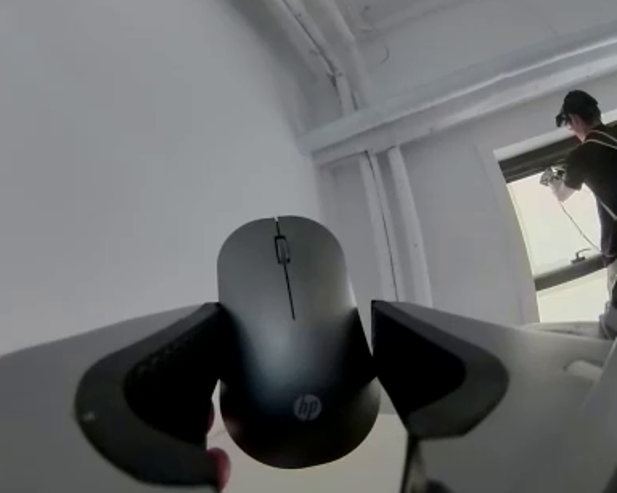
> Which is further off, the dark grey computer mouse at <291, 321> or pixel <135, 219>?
pixel <135, 219>
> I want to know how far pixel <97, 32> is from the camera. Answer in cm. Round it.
37cm
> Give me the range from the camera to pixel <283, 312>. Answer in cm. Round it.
10cm
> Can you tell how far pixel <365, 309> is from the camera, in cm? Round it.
167cm
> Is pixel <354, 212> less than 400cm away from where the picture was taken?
yes
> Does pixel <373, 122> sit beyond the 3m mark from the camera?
no
